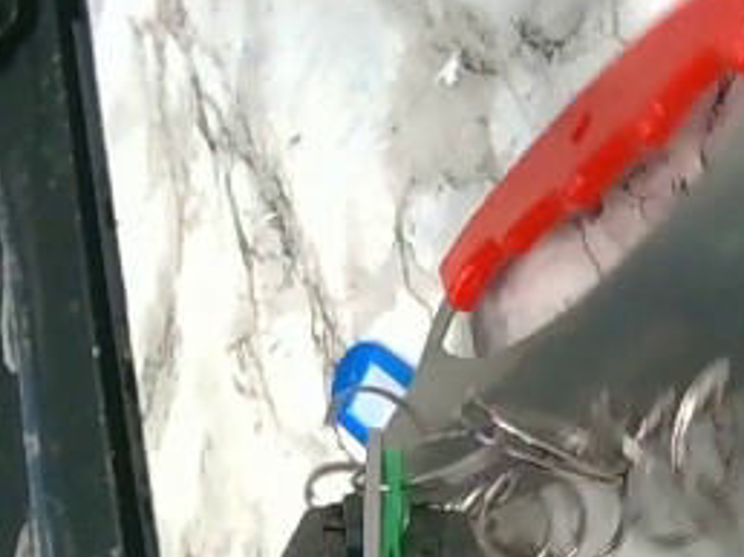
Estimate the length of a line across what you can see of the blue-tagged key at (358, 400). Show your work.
Physical span ≈ 2.4 cm
Edges: (341, 429), (389, 350)
Span in pixels = √((389 − 341)² + (429 − 350)²) = 92 px
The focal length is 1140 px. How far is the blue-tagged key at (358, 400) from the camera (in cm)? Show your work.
Distance from the camera = focal length × physical span ÷ span in pixels = 1140 × 2.4 ÷ 92 = 29.7 cm
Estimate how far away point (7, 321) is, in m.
0.467
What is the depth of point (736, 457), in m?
0.202
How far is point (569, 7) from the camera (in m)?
0.234
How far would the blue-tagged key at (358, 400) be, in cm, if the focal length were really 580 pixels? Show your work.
Distance from the camera = focal length × physical span ÷ span in pixels = 580 × 2.4 ÷ 92 = 15.1 cm
